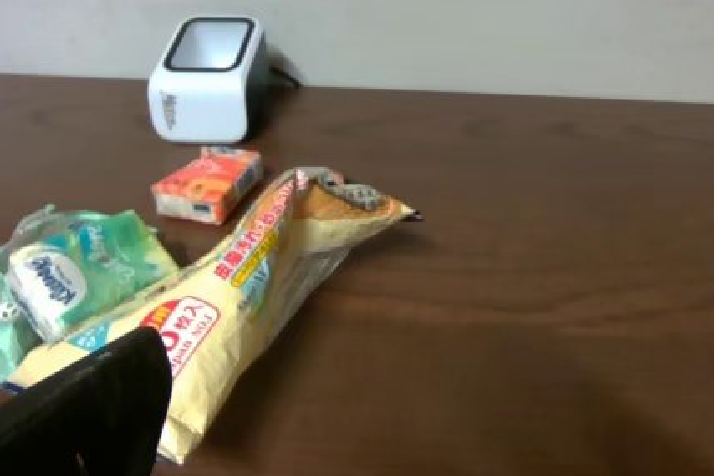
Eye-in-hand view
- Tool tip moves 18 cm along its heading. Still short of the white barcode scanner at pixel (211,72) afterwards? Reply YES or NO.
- YES
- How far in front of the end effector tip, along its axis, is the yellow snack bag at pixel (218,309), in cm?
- around 11.5 cm
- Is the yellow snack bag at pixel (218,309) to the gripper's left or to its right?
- left
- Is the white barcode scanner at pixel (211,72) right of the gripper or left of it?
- left
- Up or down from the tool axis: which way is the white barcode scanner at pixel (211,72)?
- down
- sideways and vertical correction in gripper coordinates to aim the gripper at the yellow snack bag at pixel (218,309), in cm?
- 9.4 cm left, then 8.0 cm down
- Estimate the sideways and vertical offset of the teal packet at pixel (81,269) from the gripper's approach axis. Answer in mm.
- 188 mm left, then 94 mm down
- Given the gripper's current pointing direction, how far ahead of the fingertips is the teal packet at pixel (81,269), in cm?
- around 16.4 cm
